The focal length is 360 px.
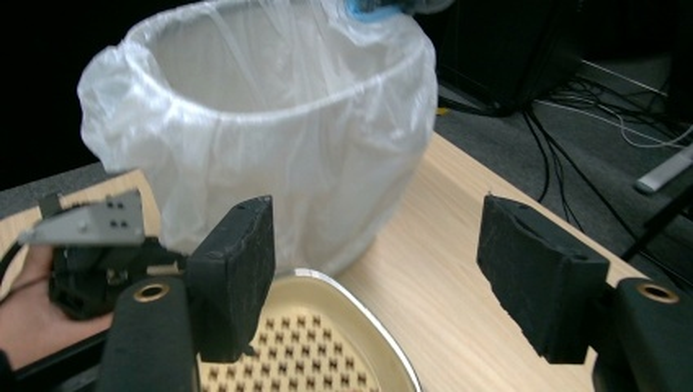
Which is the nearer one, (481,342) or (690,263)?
(481,342)

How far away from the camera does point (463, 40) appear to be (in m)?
1.655

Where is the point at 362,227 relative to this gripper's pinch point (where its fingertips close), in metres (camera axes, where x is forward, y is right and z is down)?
(0.187, 0.005, 0.021)

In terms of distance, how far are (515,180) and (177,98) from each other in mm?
1462

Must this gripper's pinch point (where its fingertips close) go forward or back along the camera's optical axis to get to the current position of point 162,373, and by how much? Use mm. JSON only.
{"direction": "back", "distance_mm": 65}

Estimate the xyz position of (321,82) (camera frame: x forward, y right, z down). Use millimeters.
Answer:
(382, -27, -122)

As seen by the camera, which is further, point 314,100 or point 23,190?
point 23,190

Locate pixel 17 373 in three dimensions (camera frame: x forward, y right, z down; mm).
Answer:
(253, -234, 127)

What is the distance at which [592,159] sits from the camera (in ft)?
5.089

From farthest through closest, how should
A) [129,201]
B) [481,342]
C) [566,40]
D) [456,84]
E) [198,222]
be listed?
[456,84]
[566,40]
[481,342]
[129,201]
[198,222]

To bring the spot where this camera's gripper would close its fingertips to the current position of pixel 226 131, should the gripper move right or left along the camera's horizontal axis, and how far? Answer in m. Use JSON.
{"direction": "left", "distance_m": 0.075}

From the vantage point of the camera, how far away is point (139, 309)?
0.059 metres

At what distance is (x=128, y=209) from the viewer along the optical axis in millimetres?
279

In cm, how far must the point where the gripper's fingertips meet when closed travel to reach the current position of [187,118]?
13.7

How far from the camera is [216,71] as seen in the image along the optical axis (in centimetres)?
33.7

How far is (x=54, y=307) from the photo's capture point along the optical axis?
0.909ft

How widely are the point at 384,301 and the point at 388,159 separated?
0.193 metres

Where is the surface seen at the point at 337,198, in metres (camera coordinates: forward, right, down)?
(0.260, -0.006, 0.002)

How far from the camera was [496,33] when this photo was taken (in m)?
1.538

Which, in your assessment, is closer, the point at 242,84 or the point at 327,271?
the point at 327,271

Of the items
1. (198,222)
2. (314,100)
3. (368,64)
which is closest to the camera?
(198,222)

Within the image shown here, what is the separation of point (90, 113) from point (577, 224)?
1.471 metres

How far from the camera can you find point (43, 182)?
3.805 feet

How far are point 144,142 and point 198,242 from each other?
0.098 meters

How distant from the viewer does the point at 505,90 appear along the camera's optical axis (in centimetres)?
164.7

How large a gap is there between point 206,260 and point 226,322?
0.042 feet

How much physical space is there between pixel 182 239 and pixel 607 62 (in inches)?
94.39
